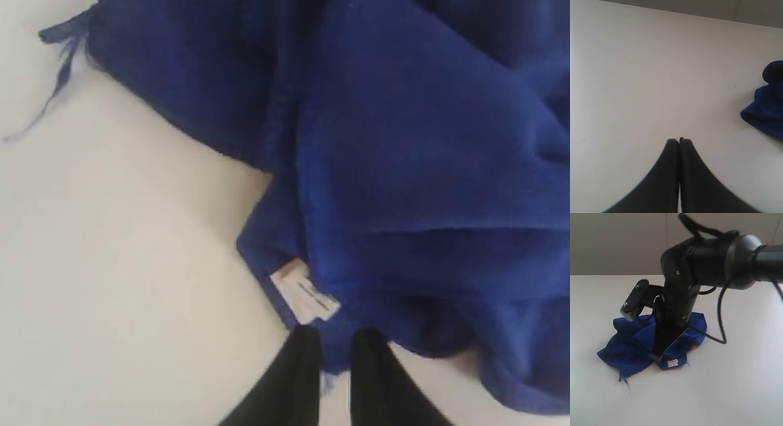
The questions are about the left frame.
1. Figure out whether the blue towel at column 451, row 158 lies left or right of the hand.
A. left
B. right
B.
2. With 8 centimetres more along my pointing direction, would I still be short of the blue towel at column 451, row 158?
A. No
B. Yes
A.
